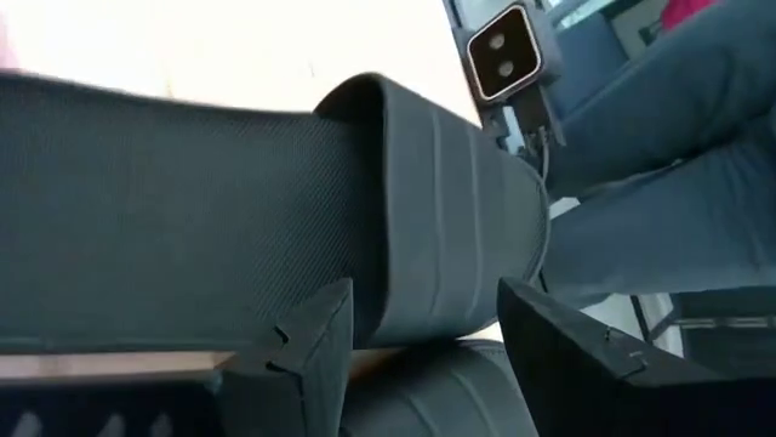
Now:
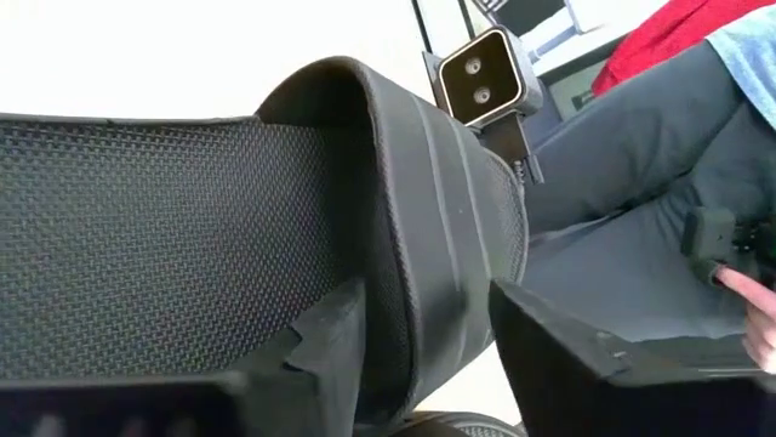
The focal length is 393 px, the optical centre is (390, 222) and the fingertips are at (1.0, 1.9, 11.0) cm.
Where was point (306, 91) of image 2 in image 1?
[350, 97]
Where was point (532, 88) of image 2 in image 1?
[552, 59]
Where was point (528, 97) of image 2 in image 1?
[547, 68]
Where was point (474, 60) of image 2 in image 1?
[498, 35]
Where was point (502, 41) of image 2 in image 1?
[522, 18]
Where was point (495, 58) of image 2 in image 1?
[516, 34]
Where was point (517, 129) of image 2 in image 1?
[539, 98]
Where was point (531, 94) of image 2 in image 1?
[551, 65]
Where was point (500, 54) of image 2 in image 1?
[520, 29]
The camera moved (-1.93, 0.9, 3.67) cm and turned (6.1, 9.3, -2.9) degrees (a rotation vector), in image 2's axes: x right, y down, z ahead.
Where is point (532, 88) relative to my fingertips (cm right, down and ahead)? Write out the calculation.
In image 1: (552, 59)
Lens distortion: small
Corrected for the turn = (552, 59) rotated by (-6.1, -9.3, 2.9) degrees = (483, 119)
Shift in x = 483 − 532 = -49 px
Pixels from centre = 483 − 390 = 93 px
Depth = (focal length × move right − pixels from centre × move ahead) ÷ shift = (393 × (-1.93) − 93 × 3.67) ÷ (-49) = (-758.49 − 341.31) ÷ (-49) = -1099.8 ÷ (-49) = 22.4 cm
Right of the camera = (x − centre x) × depth ÷ focal length = (532 − 390) × 22.4 ÷ 393 = 8.1 cm
Down from the camera = (y − centre y) × depth ÷ focal length = (88 − 222) × 22.4 ÷ 393 = -7.6 cm
Offset = (right, down, depth) − fingertips = (8.1, -7.6, 22.4) − (1.0, 1.9, 11.0) = (7.1, -9.5, 11.4) cm
Would the fingertips close on that exact spot? no
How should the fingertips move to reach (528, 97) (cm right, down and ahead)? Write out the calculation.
In image 1: (547, 68)
Lens distortion: small
Corrected for the turn = (547, 68) rotated by (-6.1, -9.3, 2.9) degrees = (479, 127)
Shift in x = 479 − 528 = -49 px
Pixels from centre = 479 − 390 = 89 px
Depth = (focal length × move right − pixels from centre × move ahead) ÷ shift = (393 × (-1.93) − 89 × 3.67) ÷ (-49) = (-758.49 − 326.63) ÷ (-49) = -1085.12 ÷ (-49) = 22.1 cm
Right of the camera = (x − centre x) × depth ÷ focal length = (528 − 390) × 22.1 ÷ 393 = 7.8 cm
Down from the camera = (y − centre y) × depth ÷ focal length = (97 − 222) × 22.1 ÷ 393 = -7.0 cm
Offset = (right, down, depth) − fingertips = (7.8, -7.0, 22.1) − (1.0, 1.9, 11.0) = (6.8, -8.9, 11.1) cm
Would the fingertips close on that exact spot? no
